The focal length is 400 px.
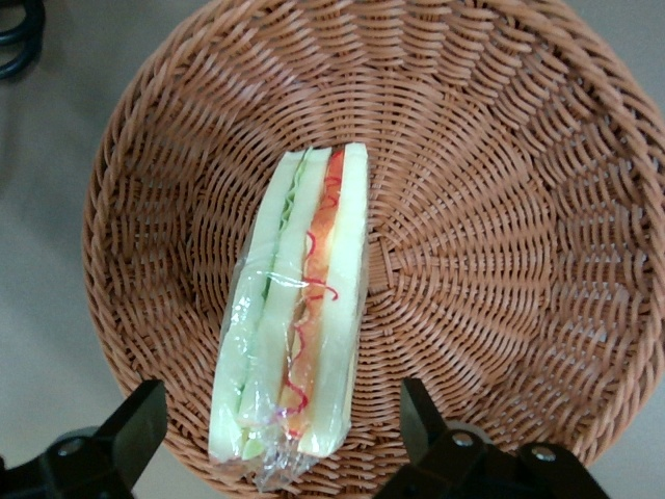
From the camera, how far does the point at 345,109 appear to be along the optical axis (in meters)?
0.221

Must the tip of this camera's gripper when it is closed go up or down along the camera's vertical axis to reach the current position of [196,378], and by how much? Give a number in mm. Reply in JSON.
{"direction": "down", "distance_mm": 23}

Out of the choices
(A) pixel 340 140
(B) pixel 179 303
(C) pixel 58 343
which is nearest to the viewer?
(A) pixel 340 140

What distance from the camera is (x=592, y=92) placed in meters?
0.174

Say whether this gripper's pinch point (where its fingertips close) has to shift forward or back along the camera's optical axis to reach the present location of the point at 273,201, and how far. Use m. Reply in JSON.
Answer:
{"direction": "forward", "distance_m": 0.030}

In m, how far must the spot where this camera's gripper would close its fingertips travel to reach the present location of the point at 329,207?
0.078

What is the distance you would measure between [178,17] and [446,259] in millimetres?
211

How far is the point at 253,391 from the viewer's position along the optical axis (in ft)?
0.469

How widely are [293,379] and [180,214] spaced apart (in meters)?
0.141

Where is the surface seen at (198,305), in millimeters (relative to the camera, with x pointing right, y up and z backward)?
(-86, -32, -255)

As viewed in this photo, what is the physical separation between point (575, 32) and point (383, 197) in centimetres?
11.1

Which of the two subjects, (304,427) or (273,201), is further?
(273,201)

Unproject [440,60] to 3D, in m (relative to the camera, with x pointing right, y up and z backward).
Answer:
(0.053, 0.099, -0.204)

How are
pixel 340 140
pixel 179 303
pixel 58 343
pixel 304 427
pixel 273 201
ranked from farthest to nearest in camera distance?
pixel 58 343 > pixel 179 303 > pixel 340 140 > pixel 273 201 > pixel 304 427

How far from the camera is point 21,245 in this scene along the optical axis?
0.277 metres

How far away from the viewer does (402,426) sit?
0.145 m

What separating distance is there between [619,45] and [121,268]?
29.4cm

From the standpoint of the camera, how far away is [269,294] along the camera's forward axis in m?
0.163

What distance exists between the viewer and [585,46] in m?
0.168

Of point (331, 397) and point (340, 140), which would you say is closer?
point (331, 397)

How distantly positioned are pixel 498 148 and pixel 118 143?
0.635 feet

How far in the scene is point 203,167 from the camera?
23.6cm

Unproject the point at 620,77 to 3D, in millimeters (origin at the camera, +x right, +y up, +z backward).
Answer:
(119, 74, -167)

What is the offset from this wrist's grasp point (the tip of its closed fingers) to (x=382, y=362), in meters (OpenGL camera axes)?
(0.041, -0.013, -0.080)

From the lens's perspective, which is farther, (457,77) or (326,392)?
(457,77)

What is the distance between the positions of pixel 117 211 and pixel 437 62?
0.602ft

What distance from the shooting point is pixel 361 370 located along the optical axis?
24.7 cm
